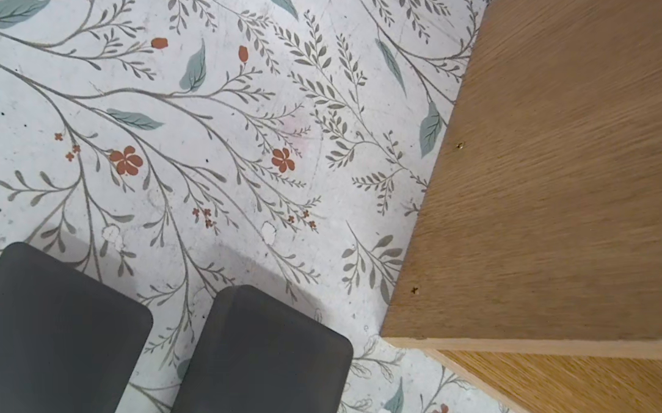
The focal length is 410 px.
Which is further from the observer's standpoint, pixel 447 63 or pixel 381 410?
pixel 447 63

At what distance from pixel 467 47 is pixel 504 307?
0.676 ft

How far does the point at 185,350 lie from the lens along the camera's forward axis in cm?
18.1

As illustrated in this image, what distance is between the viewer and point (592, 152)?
0.695 feet

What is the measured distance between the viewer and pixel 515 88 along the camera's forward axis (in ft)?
0.915

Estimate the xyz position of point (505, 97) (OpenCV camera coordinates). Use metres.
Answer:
(0.091, -0.056, 0.282)

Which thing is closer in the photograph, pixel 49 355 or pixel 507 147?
pixel 49 355

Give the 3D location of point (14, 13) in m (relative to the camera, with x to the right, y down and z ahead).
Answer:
(-0.153, -0.091, 0.175)

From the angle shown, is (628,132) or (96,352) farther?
(628,132)

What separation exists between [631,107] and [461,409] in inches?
6.27

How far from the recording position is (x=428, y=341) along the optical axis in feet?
0.719

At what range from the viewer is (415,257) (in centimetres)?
25.9

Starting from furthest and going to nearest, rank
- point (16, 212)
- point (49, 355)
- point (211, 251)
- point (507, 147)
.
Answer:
point (507, 147), point (211, 251), point (16, 212), point (49, 355)

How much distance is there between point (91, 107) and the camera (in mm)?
185

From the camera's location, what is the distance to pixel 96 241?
17.0 centimetres

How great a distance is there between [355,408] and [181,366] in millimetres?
98

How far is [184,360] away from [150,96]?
0.129m

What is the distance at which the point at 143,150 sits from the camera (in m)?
0.194

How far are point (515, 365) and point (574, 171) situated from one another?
107mm

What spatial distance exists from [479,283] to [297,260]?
0.275 feet

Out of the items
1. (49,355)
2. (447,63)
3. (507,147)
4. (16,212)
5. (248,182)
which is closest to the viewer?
(49,355)

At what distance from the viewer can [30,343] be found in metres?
0.126

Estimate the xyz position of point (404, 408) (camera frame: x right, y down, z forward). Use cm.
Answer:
(3.8, 10.5, 24.1)
